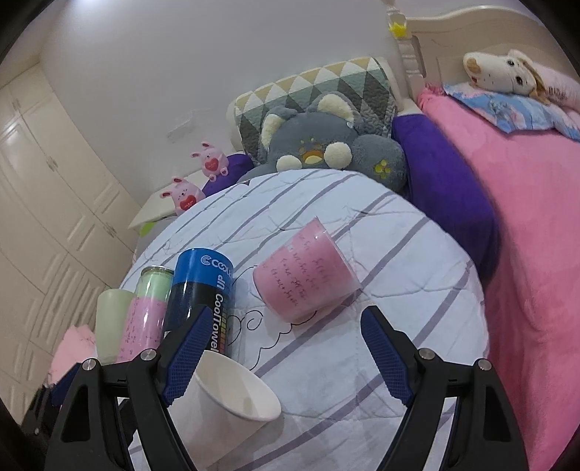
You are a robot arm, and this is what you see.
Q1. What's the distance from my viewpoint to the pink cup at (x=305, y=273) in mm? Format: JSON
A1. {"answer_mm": 158}

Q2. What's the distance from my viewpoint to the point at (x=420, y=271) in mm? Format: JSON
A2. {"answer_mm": 170}

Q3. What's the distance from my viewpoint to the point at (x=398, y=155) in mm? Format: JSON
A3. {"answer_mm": 581}

